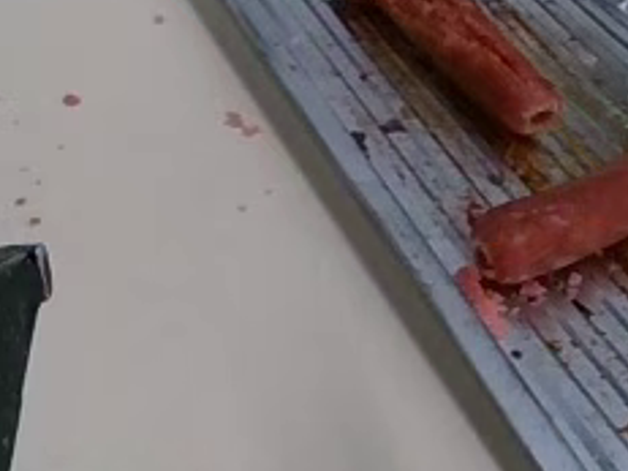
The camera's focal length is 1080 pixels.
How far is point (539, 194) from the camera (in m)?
0.229
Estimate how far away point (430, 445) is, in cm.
19.2
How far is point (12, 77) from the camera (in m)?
0.267
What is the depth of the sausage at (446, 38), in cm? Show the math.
Real size ≈ 1.9 cm
Edge pixels: (427, 58), (478, 6)
Size in pixels = √((478 − 427)² + (58 − 6)²) = 73 px
Depth = focal length × real size ÷ size in pixels = 1080 × 1.9 ÷ 73 = 28.1 cm
